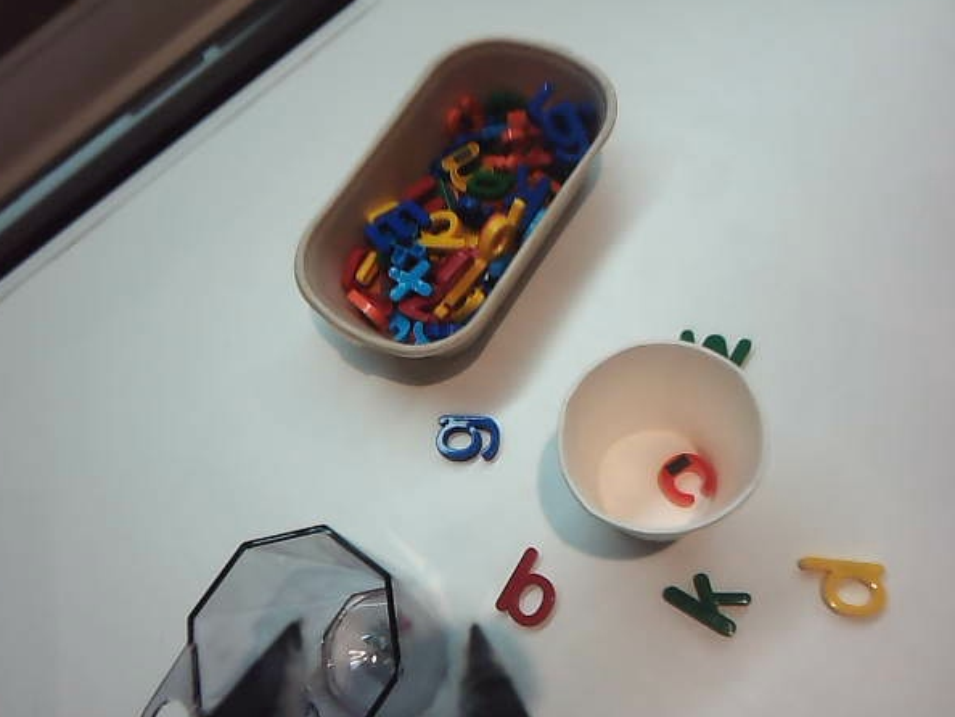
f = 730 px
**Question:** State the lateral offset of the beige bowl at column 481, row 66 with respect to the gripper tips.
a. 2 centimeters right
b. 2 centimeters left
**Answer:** a.

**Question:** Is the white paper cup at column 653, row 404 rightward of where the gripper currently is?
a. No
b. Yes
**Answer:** b.

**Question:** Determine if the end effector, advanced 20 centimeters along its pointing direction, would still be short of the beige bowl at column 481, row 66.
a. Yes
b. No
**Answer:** a.

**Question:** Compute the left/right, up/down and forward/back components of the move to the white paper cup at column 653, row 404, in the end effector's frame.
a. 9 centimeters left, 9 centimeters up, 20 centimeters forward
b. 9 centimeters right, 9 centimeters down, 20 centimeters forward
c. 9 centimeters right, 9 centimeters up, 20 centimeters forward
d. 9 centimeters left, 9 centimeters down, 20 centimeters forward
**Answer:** b.

